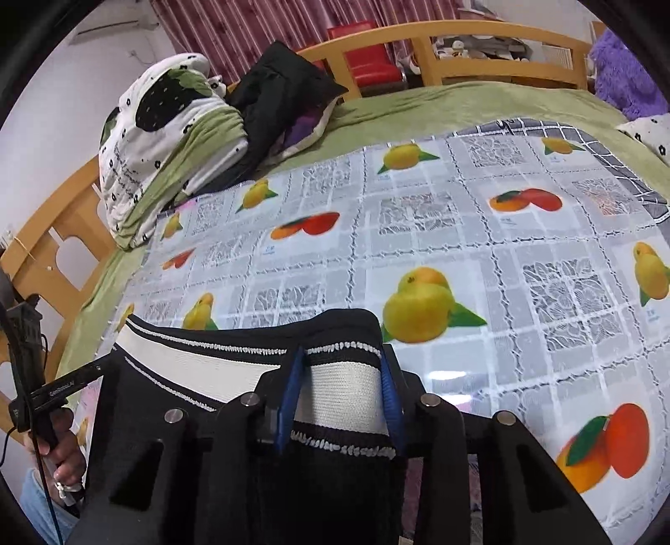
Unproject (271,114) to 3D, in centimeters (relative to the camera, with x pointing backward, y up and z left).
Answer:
(-45.2, 36.6, 14.9)

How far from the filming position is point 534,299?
0.494 ft

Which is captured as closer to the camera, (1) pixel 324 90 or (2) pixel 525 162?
(2) pixel 525 162

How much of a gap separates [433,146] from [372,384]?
1.104 ft

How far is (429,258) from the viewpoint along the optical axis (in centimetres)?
20.7

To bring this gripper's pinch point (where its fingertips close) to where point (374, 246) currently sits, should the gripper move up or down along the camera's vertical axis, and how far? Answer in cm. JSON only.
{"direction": "up", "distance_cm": 7.2}

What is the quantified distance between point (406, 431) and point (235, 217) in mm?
408

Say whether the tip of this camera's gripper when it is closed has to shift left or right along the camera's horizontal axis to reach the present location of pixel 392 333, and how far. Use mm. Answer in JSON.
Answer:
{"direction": "right", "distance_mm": 36}

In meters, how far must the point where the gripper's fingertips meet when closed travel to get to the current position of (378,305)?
0.078

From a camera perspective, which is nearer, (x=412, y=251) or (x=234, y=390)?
(x=234, y=390)

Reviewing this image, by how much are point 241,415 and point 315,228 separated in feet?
0.756

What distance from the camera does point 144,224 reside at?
55.0 centimetres

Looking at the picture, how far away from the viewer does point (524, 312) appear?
149 mm

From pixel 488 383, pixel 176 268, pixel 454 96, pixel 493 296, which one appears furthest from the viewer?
pixel 454 96

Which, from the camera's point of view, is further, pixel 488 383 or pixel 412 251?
pixel 412 251

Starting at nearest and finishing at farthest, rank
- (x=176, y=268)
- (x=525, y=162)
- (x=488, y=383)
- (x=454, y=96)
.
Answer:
(x=488, y=383) → (x=525, y=162) → (x=176, y=268) → (x=454, y=96)

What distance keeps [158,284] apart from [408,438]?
441mm

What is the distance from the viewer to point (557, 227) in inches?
6.78

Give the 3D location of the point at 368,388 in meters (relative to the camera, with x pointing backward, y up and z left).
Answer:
(-0.103, -0.044, -0.012)

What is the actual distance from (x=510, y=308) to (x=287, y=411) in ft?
0.532

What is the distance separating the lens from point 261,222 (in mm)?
345

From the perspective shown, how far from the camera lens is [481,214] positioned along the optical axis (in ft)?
0.709

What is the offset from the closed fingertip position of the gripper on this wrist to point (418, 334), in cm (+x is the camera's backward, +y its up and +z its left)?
(-4.3, 0.2, -5.3)

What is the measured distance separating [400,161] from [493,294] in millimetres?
231

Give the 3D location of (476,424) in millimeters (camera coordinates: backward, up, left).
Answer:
(-63, -43, -42)

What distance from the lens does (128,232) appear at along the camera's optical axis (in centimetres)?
58.3

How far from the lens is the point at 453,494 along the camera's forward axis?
4.0 cm
